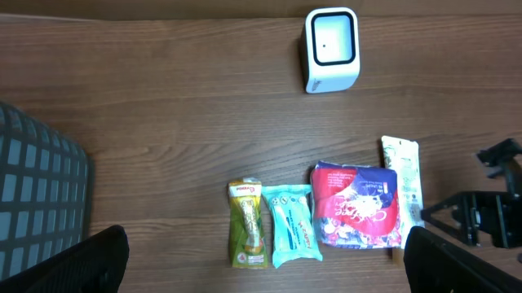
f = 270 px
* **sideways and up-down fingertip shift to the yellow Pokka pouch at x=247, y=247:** Left: 0.9 in, down: 9.3 in
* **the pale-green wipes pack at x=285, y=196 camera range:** 17.0 in
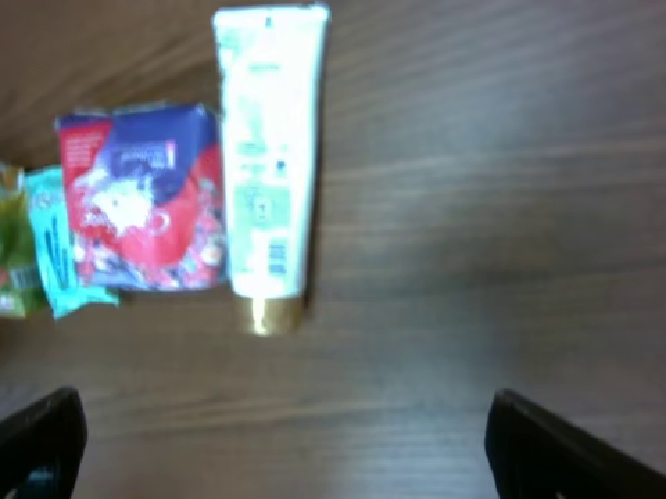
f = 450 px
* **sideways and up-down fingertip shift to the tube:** Left: 0.4 in, up: 3.0 in
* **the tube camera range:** 11.4 in
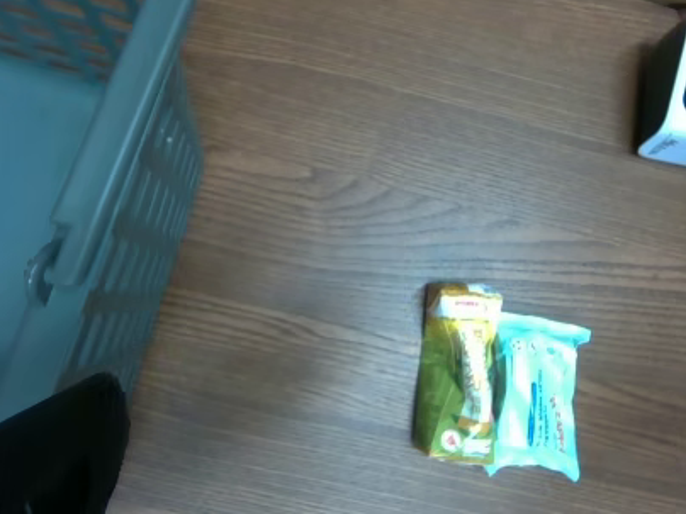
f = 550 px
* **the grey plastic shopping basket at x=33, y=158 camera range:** 16.7 in
